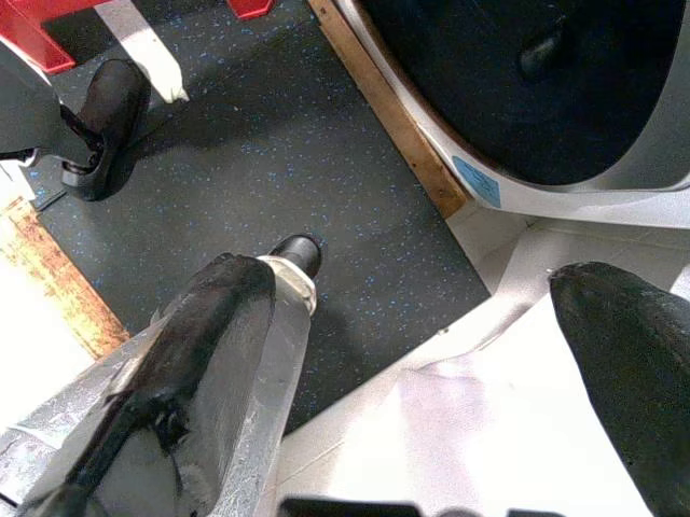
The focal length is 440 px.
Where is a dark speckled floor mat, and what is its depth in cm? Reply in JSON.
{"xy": [259, 162], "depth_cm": 61.8}
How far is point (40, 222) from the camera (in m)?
0.626
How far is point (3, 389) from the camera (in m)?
0.706
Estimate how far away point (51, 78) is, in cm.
59.4
